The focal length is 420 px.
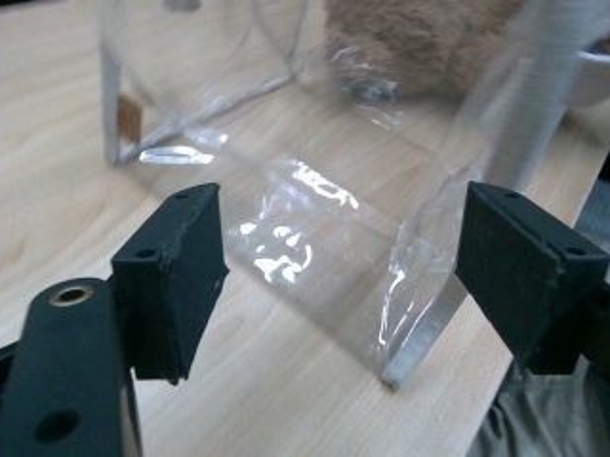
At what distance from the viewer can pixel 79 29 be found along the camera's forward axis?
17.59 inches

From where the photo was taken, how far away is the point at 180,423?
0.186m

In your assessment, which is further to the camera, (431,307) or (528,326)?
(431,307)

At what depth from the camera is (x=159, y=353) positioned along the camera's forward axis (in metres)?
0.075

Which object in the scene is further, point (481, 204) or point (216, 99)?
point (216, 99)

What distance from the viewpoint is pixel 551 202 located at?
1.065ft

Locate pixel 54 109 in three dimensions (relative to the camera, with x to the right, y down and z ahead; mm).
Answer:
(-205, -98, 343)

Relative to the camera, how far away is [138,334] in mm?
73

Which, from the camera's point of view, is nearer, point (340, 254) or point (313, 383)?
point (313, 383)

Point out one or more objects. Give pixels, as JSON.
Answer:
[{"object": "clear bag", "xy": [315, 191]}]

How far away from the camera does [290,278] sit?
24.8 cm

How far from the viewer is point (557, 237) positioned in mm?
73

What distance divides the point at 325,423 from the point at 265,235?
0.121m

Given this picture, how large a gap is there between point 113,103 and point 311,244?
0.166 m

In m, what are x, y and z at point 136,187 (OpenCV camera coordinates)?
(-0.116, -0.028, 0.288)

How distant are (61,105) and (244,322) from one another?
25.8cm

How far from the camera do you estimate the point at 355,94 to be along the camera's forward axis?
0.412 m

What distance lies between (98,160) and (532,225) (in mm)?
303
